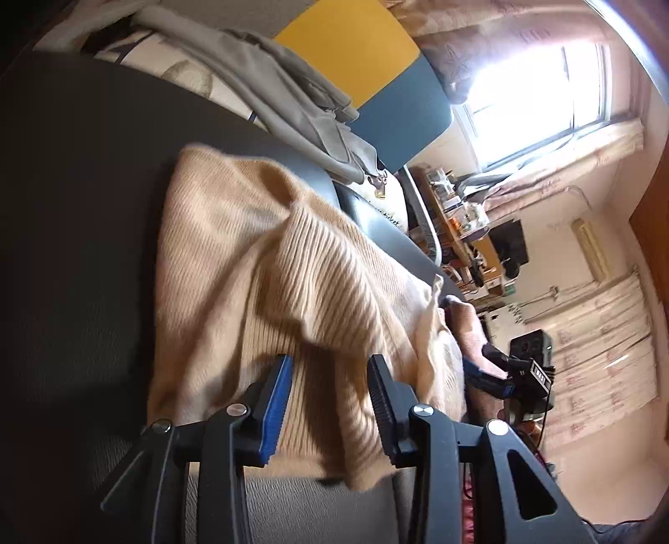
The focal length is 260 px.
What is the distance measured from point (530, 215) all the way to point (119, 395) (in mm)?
2745

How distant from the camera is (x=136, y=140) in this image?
137 mm

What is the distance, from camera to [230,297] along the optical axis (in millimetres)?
123

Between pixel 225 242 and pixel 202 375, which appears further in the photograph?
pixel 225 242

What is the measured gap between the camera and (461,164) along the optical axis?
4.474ft

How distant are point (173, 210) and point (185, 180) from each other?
0.024 meters

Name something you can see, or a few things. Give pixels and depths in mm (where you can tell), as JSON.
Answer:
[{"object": "beige knit sweater", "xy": [268, 268], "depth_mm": 136}, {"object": "printed cushion", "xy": [176, 67]}, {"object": "bright window", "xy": [531, 80]}]

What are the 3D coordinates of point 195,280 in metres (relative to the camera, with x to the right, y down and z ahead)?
(-0.070, -0.006, 0.123)

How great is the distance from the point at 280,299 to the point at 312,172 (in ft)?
0.854

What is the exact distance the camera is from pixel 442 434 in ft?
0.209

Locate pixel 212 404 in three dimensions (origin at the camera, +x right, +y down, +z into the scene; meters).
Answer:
(-0.053, 0.051, 0.102)

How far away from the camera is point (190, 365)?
10.2cm

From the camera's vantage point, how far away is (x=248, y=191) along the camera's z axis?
17.4cm

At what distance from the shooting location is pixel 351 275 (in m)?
0.136

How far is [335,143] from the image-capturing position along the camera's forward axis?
2.037 ft

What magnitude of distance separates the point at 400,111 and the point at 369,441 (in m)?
1.017

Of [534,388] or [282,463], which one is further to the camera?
[534,388]

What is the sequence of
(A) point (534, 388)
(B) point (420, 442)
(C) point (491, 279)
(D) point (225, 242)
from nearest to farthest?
(B) point (420, 442), (D) point (225, 242), (A) point (534, 388), (C) point (491, 279)
